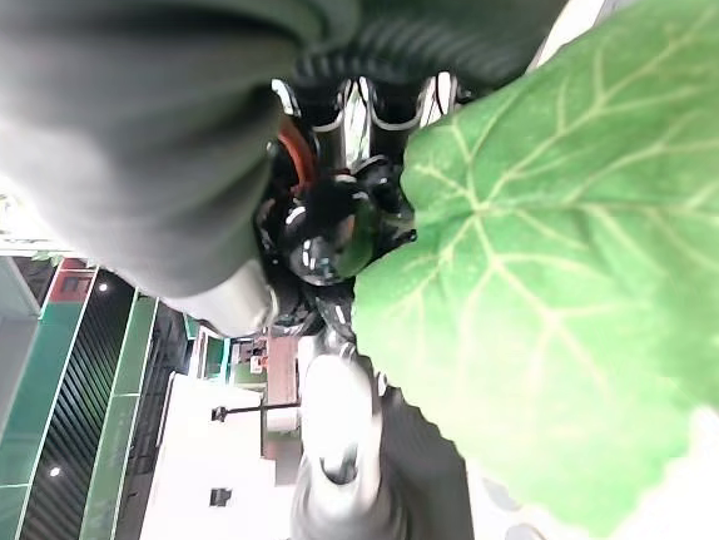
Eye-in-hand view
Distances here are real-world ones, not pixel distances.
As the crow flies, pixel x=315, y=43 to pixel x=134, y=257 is 1.8 in.
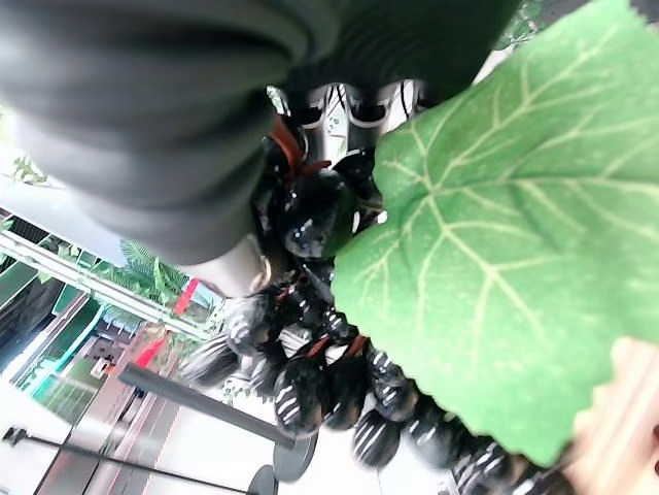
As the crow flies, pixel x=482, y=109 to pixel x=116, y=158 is 2.6 in.
